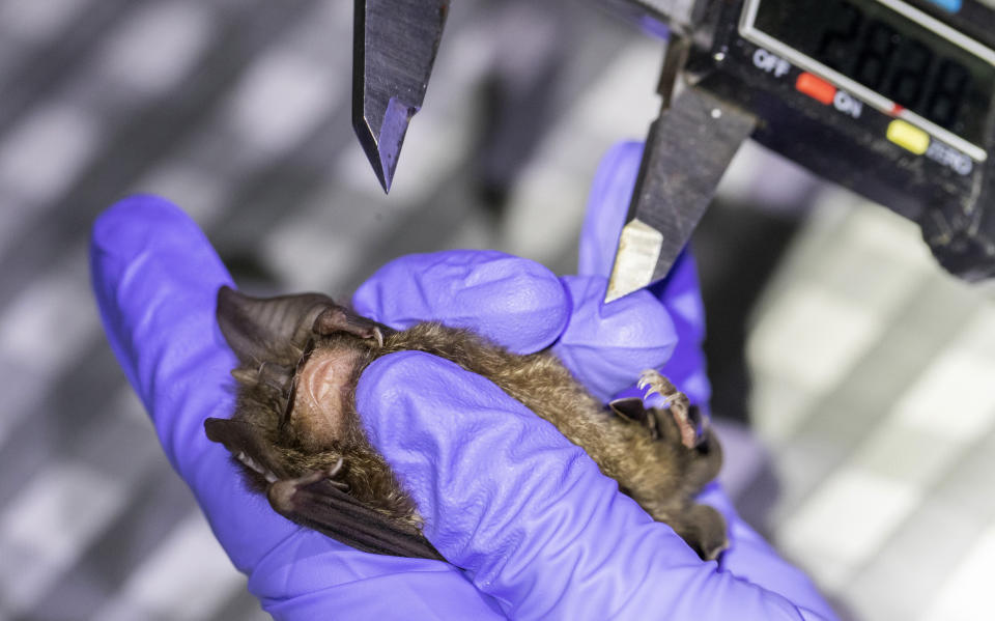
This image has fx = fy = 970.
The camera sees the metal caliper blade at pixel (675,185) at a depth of 11 cm.
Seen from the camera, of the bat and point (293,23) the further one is point (293,23).
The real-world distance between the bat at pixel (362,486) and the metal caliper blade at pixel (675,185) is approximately 5 cm.
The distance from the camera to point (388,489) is 11 cm.
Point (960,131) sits 12 cm from the camera.
